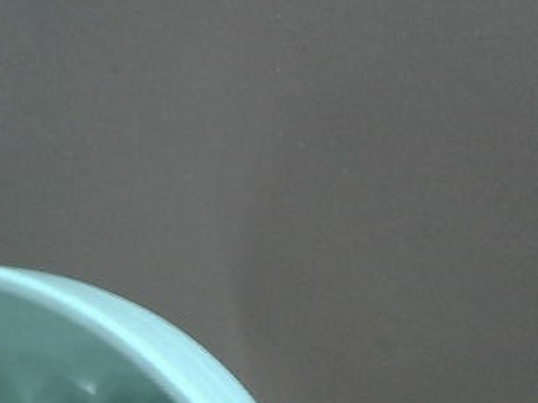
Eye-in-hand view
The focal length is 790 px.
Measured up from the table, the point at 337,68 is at 0 mm.
